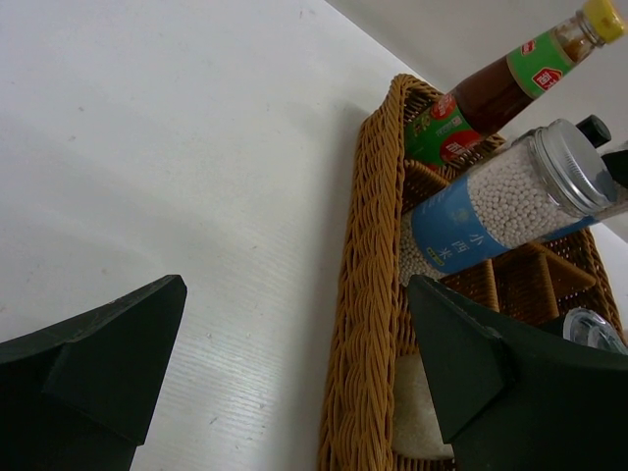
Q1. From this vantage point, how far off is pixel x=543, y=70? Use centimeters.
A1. ~27.2 cm

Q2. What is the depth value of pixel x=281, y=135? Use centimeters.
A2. ~32.4 cm

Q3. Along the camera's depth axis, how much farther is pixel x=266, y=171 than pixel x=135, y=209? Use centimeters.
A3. ~6.8 cm

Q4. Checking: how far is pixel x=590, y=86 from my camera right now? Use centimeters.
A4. ~51.1 cm

